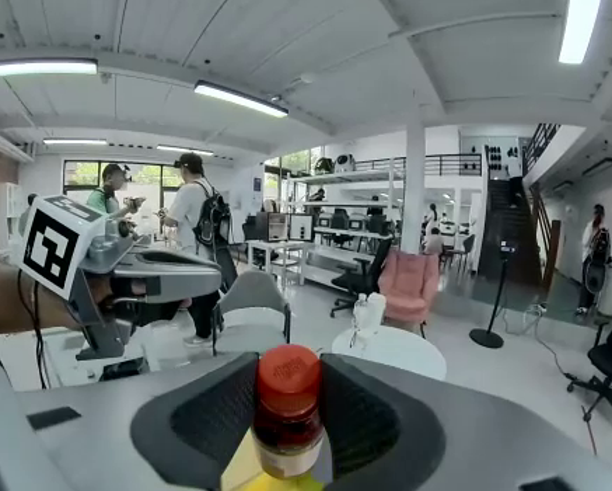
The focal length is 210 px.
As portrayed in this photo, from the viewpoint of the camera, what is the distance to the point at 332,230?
3.280 meters

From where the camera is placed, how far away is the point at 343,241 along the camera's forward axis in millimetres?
4908

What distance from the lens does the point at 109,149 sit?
399.1 centimetres

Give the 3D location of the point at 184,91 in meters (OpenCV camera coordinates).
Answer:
(-1.646, -2.150, 2.318)

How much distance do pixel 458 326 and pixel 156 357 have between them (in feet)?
11.163

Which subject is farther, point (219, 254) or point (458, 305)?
point (458, 305)

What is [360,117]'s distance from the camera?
321.7 cm

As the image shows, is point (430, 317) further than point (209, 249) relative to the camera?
Yes

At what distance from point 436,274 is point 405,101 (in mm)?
2327

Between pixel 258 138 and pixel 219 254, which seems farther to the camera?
pixel 258 138

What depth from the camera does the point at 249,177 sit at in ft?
17.977

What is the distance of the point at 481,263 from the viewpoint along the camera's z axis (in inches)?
142.89

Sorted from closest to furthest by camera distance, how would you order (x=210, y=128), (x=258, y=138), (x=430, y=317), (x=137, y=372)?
(x=137, y=372), (x=430, y=317), (x=210, y=128), (x=258, y=138)

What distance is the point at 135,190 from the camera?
4.812m

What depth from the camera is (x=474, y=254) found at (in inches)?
151.68

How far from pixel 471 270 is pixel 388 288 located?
3038mm

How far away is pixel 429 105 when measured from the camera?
2490 millimetres

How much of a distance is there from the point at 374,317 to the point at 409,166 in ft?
8.551

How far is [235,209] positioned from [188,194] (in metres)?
4.160

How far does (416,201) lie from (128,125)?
5.024 m

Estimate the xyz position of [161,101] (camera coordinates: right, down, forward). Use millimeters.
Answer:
(-2145, -2213, 2475)

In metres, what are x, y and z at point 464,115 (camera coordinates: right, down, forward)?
(2.104, -1.703, 2.236)

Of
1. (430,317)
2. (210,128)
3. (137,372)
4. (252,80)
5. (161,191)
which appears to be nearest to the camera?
(137,372)
